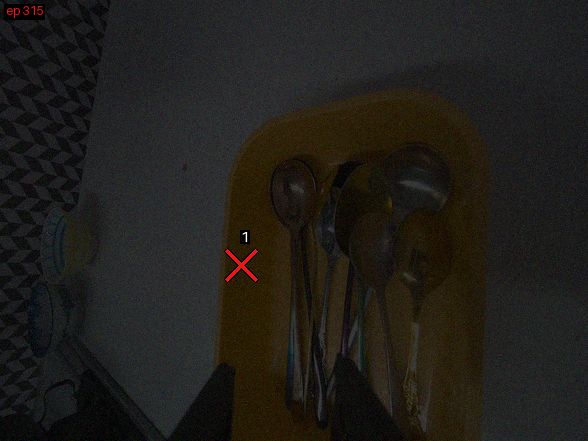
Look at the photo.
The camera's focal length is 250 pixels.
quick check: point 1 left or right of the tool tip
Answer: left
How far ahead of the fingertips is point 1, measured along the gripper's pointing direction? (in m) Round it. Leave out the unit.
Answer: 0.11
